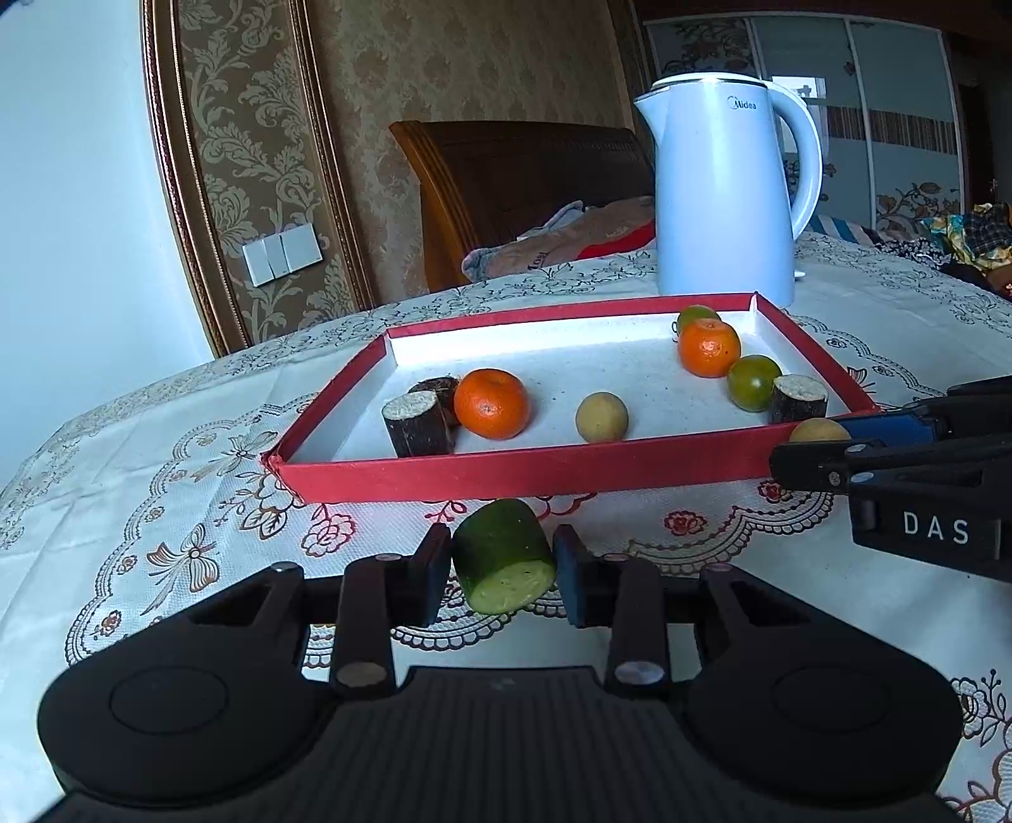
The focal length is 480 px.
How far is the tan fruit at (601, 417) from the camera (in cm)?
25.4
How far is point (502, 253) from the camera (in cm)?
114.3
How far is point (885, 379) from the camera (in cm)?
25.4
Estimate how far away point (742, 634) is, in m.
0.065
